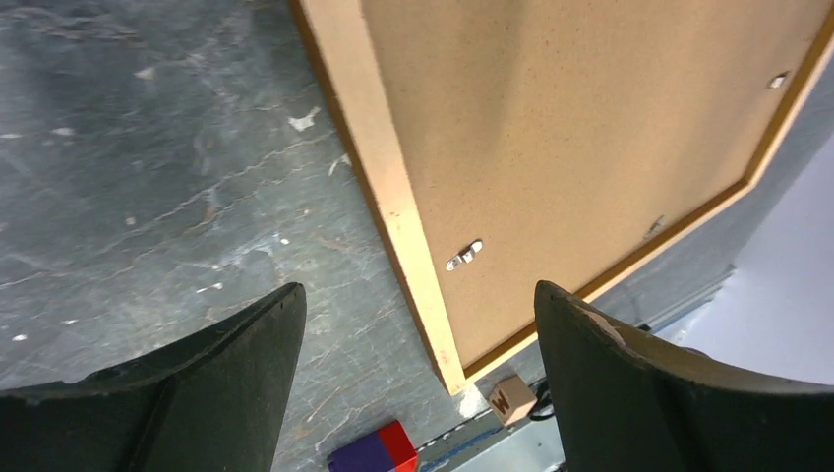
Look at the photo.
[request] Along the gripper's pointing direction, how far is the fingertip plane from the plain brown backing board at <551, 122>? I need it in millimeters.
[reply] Around 87 mm.
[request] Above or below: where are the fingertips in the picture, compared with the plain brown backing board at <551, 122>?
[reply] Below.
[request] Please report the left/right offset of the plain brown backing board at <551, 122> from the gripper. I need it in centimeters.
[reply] 6.2 cm to the right.
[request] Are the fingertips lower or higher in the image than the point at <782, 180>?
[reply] Lower.
